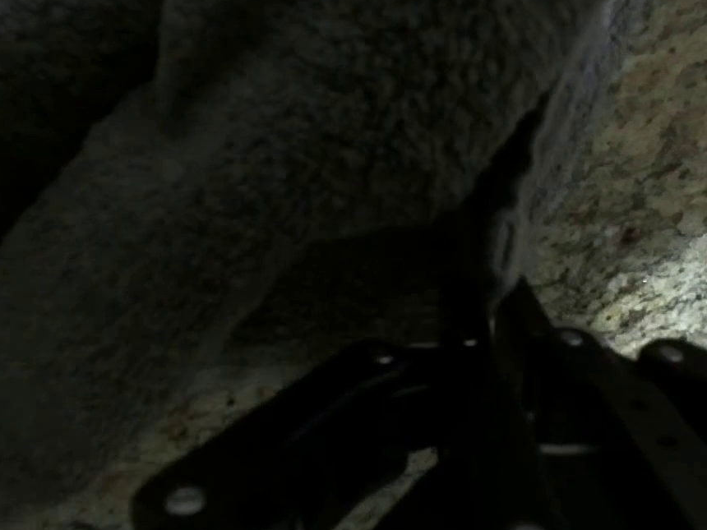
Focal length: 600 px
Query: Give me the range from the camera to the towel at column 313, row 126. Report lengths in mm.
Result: Around 115 millimetres.
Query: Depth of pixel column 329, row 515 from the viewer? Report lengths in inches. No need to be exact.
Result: Around 4 inches.
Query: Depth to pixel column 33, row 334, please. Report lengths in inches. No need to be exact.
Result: Around 6 inches.
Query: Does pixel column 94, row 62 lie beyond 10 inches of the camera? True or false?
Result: False.
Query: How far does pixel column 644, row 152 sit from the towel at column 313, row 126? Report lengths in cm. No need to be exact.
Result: Around 19 centimetres.
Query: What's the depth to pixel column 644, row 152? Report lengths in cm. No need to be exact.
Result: Around 25 centimetres.
